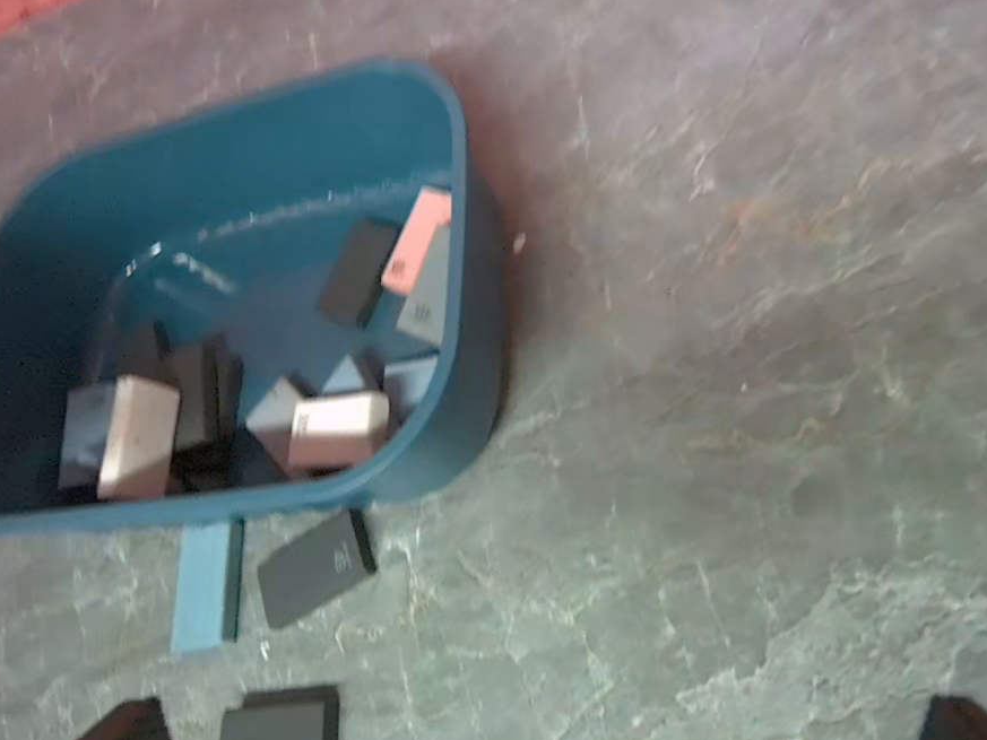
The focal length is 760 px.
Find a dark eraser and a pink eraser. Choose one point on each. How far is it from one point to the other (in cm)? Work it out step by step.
Dark eraser: pixel (325, 559), depth: about 29.2 cm
Pink eraser: pixel (415, 253), depth: about 32.9 cm
Difference across the image: about 11.6 cm
Depth difference = 32.9 - 29.2 = 3.7 cm
Total distance = sqrt(difference across the image^2 + depth difference^2) = sqrt(11.6^2 + 3.7^2) = 12.2 cm
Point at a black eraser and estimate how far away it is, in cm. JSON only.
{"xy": [279, 729], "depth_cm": 27.2}
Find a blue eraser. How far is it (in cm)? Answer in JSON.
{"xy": [205, 620], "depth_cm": 30.0}
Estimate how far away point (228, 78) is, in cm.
44.3
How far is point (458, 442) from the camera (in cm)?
26.6
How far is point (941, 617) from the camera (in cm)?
22.5
